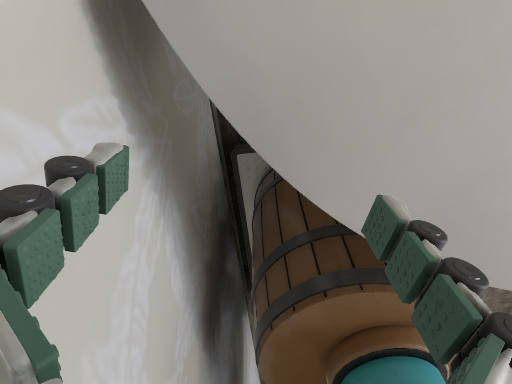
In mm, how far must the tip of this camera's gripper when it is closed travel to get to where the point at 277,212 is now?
598

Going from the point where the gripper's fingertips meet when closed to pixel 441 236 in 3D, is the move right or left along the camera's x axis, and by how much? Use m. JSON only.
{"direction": "right", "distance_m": 0.075}

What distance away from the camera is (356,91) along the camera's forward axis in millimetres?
330

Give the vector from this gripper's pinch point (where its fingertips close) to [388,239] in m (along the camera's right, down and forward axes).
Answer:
(0.058, 0.021, -0.015)

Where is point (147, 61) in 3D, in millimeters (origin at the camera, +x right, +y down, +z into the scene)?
(-163, -197, 471)

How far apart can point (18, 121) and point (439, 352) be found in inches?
10.43

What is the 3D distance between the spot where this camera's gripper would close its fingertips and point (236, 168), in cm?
86.6

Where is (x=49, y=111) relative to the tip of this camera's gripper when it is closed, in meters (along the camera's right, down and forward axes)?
(-0.160, -0.062, 0.094)

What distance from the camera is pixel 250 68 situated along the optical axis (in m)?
0.318

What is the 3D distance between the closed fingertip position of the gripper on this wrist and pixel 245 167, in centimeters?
86.3

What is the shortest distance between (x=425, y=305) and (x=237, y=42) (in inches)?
11.14

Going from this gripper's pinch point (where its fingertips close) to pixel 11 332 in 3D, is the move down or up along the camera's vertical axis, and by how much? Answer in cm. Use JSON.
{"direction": "down", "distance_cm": 2.6}

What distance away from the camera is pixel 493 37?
0.306 metres

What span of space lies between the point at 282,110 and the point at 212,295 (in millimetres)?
554

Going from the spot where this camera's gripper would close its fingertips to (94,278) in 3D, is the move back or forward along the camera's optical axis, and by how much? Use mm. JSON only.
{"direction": "forward", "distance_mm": 131}

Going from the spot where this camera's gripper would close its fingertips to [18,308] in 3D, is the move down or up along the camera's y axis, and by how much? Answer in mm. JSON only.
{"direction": "down", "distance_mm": 23}

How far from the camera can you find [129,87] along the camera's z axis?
39.7 centimetres

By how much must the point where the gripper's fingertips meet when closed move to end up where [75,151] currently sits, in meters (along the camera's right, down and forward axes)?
(-0.156, -0.035, 0.122)

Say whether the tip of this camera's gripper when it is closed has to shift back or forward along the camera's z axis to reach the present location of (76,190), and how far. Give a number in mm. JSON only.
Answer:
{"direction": "back", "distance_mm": 49}

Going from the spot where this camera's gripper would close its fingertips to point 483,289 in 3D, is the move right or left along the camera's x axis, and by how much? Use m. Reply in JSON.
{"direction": "right", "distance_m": 0.074}
